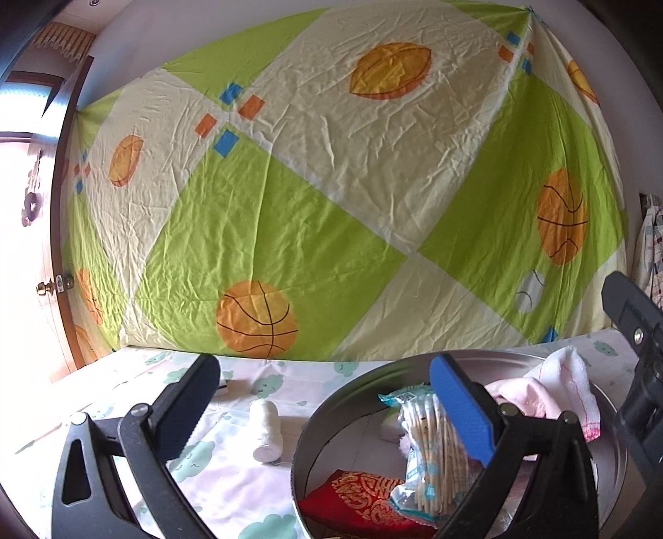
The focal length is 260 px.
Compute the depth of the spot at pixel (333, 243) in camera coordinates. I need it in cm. 34.4 cm
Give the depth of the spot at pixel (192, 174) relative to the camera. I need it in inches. 14.2 in
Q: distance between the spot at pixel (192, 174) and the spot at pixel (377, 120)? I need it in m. 0.308 m
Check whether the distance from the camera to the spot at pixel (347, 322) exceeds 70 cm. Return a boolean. false
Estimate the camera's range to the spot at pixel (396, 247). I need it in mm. 334 mm
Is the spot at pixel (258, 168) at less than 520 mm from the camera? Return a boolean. true
